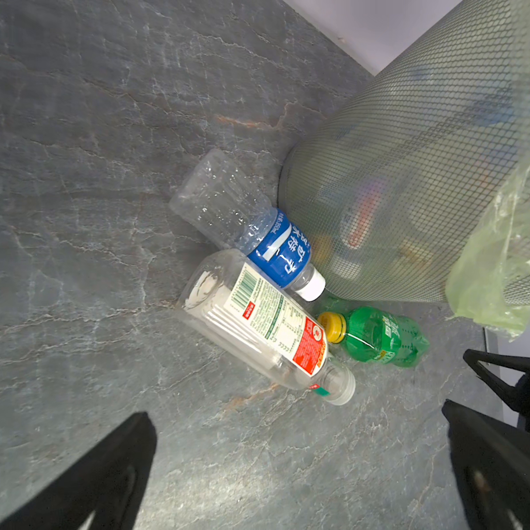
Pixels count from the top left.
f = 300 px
from the fingertips, is the blue-labelled bottle at 279,243 under 9 centimeters away
True or false?
Answer:
false
